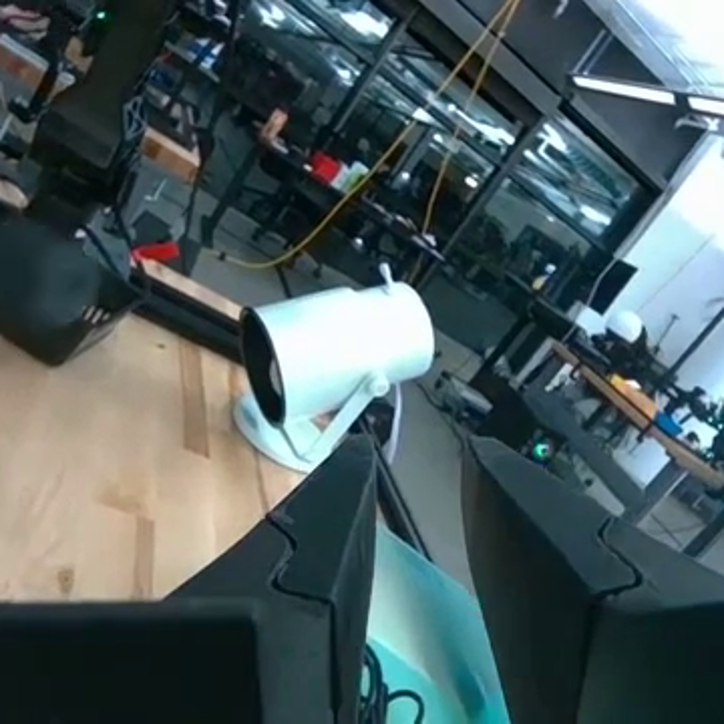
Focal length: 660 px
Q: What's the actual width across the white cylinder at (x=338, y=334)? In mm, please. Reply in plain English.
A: From the image, the width of the white cylinder at (x=338, y=334) is estimated at 91 mm.
